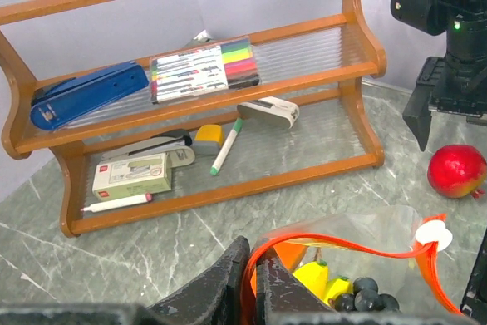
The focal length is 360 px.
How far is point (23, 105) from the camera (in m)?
0.478
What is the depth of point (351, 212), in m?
0.521
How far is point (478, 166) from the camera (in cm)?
47.1
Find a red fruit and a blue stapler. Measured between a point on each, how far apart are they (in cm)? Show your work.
Red fruit: at (458, 169), depth ≈ 47.2 cm
Blue stapler: at (78, 95), depth ≈ 46.5 cm
Difference in the image plane ≈ 50.9 cm
Depth difference = 47.2 − 46.5 = 0.7 cm
Straight-line distance = √(difference in the image plane² + depth difference²) = √(50.9² + 0.7²) = 50.9 cm
